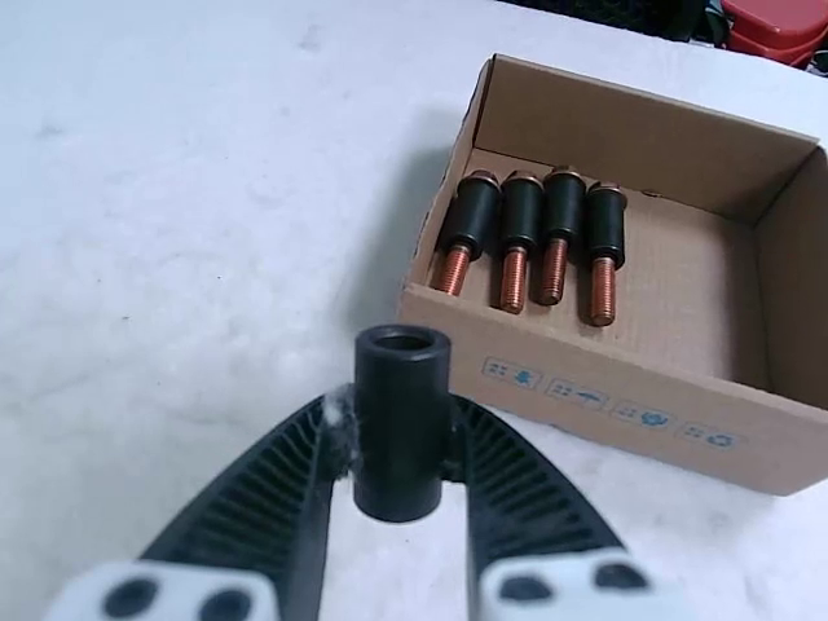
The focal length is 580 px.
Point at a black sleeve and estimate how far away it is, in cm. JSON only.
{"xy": [403, 419], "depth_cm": 11.8}
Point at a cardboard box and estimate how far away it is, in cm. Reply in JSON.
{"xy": [725, 427], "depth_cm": 17.6}
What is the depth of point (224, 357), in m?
0.21
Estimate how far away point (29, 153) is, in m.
0.26
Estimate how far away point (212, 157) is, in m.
0.27
